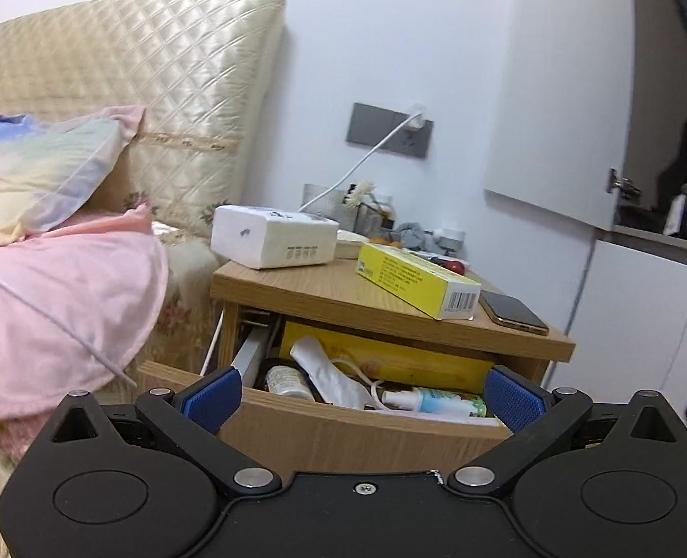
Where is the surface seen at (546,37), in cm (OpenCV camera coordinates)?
(45.5, -55.7, 64.1)

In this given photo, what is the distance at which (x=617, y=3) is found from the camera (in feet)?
1.92

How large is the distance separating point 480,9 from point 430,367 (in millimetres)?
778

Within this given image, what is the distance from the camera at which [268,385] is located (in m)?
0.38

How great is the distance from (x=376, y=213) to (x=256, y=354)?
0.42 meters

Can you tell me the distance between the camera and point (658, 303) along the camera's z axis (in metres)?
0.52

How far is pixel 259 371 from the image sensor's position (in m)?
0.40

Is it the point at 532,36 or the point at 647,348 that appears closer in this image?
the point at 647,348

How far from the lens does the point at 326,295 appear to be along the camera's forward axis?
1.160ft

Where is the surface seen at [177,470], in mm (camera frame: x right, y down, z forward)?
(-31, 35, 59)

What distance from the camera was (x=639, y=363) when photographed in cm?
54.4

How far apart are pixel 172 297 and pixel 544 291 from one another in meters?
0.79

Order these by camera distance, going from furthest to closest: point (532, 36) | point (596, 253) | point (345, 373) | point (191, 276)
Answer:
1. point (596, 253)
2. point (532, 36)
3. point (191, 276)
4. point (345, 373)

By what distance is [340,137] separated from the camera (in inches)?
29.00

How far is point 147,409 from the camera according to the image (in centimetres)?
8.3

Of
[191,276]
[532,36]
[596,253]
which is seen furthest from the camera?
[596,253]

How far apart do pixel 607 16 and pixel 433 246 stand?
30.97 inches

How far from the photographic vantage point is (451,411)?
40.4 centimetres

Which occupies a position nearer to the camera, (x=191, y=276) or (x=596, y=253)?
(x=191, y=276)

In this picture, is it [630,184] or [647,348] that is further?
[630,184]

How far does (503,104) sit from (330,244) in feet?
1.75

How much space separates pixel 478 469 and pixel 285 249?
359mm

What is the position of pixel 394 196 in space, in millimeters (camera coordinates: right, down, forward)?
(105, -171, 764)
